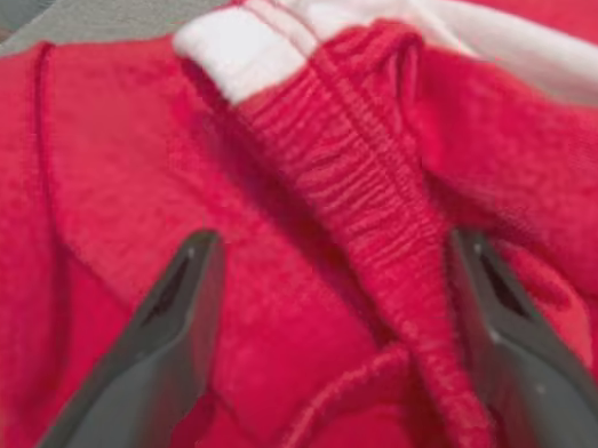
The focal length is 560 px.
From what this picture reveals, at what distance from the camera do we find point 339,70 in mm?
96

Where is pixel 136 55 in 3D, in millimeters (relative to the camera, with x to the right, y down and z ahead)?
(-38, -40, 135)

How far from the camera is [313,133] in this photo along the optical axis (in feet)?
0.32

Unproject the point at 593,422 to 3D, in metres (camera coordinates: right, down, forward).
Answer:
(0.036, 0.024, 0.065)

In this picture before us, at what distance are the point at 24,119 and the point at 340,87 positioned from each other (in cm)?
7.4

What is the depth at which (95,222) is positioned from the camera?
118 millimetres

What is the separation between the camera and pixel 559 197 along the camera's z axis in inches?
3.61

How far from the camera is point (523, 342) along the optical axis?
76mm

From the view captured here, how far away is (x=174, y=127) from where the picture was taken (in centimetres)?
12.6

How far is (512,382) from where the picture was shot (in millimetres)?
74

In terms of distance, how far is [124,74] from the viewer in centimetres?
13.3

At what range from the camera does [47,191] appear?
123mm

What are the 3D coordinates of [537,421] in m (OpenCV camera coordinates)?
(0.030, 0.025, 0.069)
